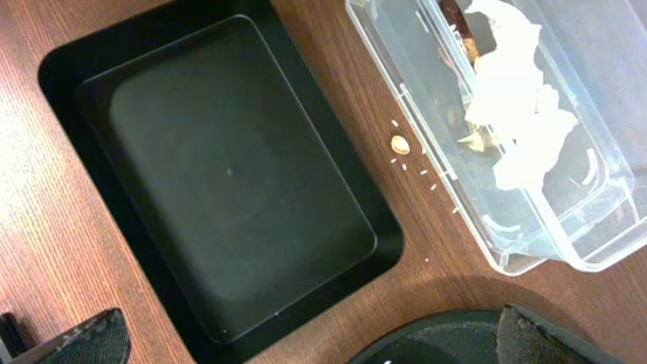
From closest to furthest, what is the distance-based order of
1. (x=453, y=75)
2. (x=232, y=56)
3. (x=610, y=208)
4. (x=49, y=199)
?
(x=49, y=199)
(x=232, y=56)
(x=453, y=75)
(x=610, y=208)

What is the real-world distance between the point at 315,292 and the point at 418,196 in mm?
133

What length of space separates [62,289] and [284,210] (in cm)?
18.7

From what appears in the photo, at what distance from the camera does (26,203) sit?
11.54 inches

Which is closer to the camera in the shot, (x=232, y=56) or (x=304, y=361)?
(x=304, y=361)

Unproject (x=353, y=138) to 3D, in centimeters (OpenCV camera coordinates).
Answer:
(2.8, -4.0, 35.8)

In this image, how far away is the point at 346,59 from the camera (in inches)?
14.54

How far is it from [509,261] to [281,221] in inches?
8.92

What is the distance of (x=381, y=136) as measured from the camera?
1.199 ft

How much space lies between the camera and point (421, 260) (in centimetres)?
35.6

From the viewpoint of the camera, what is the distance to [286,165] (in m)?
0.34

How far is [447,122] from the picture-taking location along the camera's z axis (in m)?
0.37

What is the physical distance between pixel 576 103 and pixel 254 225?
361 mm

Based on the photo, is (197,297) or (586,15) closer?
(197,297)

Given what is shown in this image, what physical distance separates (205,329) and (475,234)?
0.26m

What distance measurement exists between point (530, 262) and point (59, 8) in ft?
1.60

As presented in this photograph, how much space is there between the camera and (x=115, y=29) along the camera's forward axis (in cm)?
29.7

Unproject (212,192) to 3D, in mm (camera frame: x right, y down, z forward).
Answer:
(-95, 9, 324)

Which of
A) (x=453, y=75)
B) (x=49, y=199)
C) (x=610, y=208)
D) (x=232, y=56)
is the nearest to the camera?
(x=49, y=199)

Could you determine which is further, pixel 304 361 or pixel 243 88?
pixel 243 88

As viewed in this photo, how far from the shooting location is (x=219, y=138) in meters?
0.33

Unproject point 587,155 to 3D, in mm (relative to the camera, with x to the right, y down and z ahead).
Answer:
(280, -28, 406)

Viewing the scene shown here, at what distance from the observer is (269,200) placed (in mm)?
333
